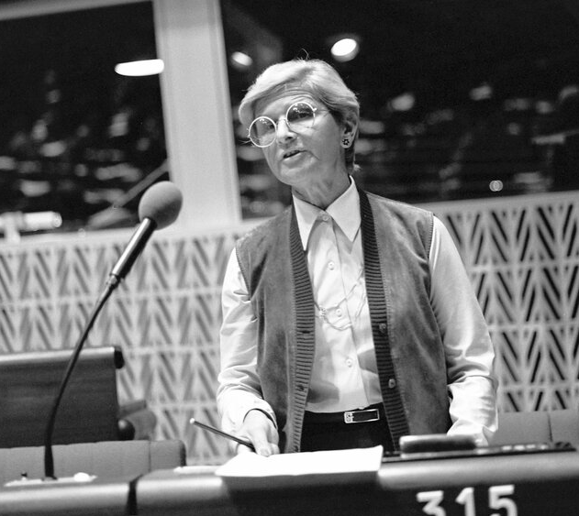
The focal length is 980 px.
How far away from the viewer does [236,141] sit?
4.83 metres

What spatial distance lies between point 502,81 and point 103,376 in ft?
8.42

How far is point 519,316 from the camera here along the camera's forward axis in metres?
4.33

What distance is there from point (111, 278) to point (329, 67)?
28.3 inches

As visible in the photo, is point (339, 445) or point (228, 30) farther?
point (228, 30)

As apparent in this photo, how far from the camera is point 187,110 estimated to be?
481 cm

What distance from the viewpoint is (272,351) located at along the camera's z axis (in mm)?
2161

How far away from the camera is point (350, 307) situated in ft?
7.05

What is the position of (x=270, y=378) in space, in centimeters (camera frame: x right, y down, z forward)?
(-4, 26, 217)

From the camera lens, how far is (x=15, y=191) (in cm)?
507

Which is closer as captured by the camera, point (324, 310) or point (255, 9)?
point (324, 310)

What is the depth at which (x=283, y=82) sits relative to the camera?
2279 mm

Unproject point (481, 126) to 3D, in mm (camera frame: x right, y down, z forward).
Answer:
(891, -609, 4541)

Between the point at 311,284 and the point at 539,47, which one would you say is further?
the point at 539,47

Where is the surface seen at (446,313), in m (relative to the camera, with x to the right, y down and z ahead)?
(0.35, 0.12, 2.19)

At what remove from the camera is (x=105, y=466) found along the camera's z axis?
2.71 meters

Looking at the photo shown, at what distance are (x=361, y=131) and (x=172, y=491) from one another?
351 centimetres

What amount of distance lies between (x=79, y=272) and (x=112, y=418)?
2088mm

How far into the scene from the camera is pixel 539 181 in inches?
175

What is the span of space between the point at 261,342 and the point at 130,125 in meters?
2.95

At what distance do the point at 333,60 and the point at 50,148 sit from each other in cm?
152
